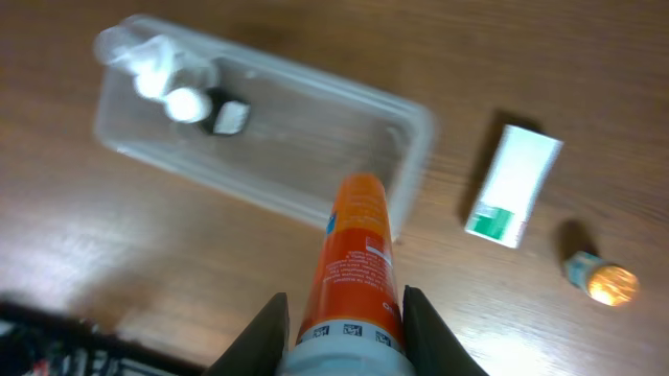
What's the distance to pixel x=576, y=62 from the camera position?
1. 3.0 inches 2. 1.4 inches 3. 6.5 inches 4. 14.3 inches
4
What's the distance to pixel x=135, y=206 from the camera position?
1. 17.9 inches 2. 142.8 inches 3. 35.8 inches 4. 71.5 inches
1
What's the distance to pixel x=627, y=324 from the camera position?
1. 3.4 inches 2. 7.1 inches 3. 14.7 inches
3
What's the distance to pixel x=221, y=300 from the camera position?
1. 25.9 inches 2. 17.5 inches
2
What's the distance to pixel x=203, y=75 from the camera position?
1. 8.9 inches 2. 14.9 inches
2
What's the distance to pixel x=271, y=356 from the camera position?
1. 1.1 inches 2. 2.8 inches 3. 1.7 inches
2
